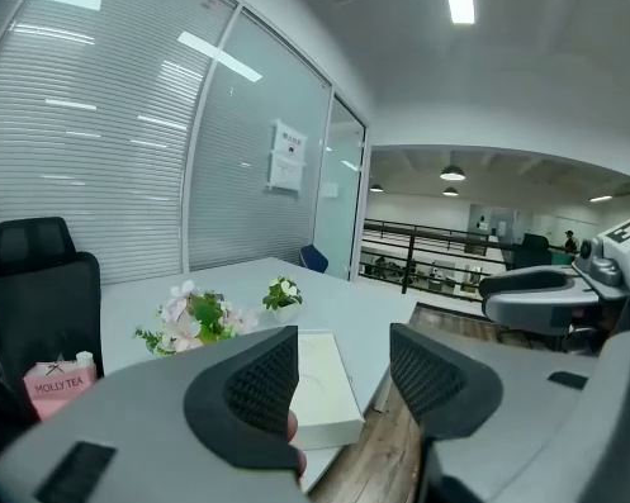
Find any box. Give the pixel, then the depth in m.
(327,385), 0.31 m
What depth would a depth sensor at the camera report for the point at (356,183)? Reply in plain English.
From where the picture was taken, the point at (356,183) is about 2.40 m away.
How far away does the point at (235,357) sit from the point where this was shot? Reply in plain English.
The estimated depth of the point at (235,357) from the camera is 0.05 m.
